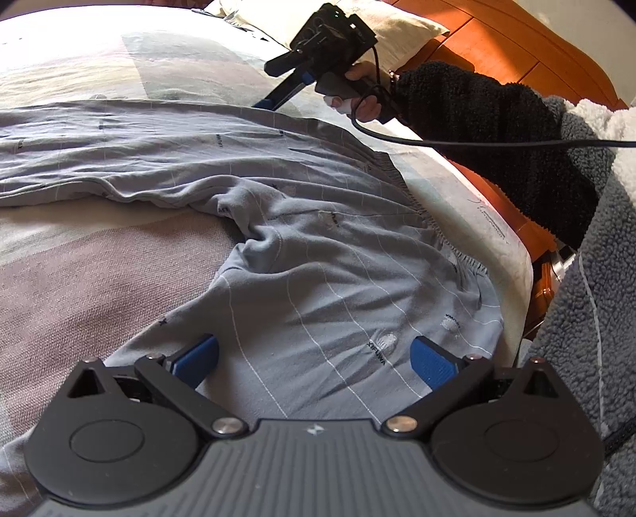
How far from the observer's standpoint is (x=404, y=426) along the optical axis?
2.40 inches

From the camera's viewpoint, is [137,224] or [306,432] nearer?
[306,432]

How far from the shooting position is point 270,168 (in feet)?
0.858

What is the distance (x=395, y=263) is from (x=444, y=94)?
244 millimetres

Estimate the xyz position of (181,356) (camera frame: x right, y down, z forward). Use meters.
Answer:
(-0.050, 0.033, 0.100)

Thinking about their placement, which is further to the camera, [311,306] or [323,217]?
[323,217]

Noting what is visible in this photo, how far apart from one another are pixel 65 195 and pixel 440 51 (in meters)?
0.981

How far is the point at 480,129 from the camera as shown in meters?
0.294

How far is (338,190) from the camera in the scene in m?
0.282

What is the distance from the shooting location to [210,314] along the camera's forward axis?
0.490ft

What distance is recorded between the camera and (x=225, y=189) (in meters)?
0.204

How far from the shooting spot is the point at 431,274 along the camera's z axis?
292mm

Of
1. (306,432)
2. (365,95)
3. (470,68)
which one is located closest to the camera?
(306,432)

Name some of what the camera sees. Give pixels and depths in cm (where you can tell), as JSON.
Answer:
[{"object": "grey trousers", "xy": [302, 222], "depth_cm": 22.3}, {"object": "waistband", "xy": [434, 222], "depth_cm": 35.7}, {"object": "dark fleece sleeve", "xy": [496, 146]}, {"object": "pale pillow", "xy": [382, 28], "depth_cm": 59.2}, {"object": "bed", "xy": [99, 269], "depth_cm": 13.6}, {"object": "black cable", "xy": [477, 144]}]

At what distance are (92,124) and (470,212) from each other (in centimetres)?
60.1

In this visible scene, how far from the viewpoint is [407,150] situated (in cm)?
56.4

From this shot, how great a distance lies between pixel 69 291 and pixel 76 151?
0.130 meters

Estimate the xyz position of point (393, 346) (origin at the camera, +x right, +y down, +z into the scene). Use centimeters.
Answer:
(5.8, 5.7, 20.7)
